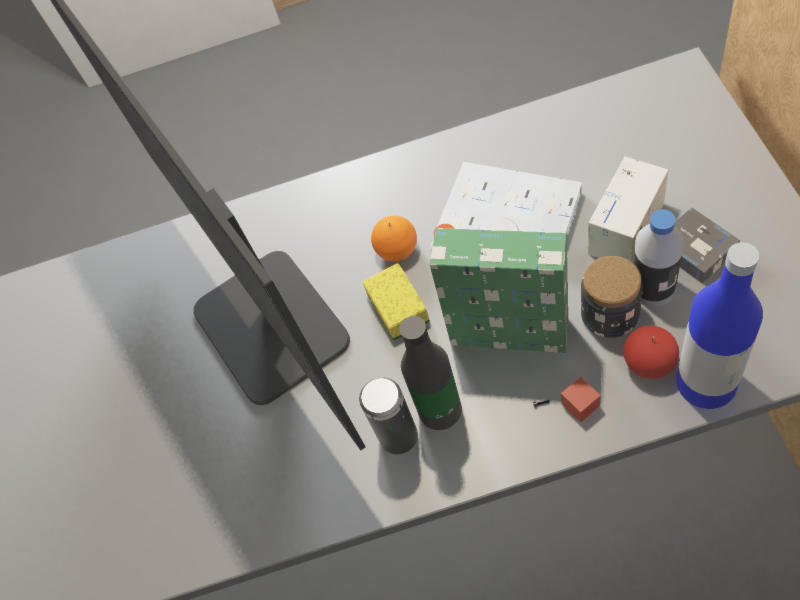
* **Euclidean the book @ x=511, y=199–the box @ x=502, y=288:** 0.27 m
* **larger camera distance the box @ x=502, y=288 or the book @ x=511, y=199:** the book
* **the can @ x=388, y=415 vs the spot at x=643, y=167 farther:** the spot at x=643, y=167
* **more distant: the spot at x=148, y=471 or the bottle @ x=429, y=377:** the spot at x=148, y=471
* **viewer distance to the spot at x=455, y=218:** 1.31 m
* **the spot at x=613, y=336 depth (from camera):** 1.19 m
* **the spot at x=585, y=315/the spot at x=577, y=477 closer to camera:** the spot at x=585, y=315
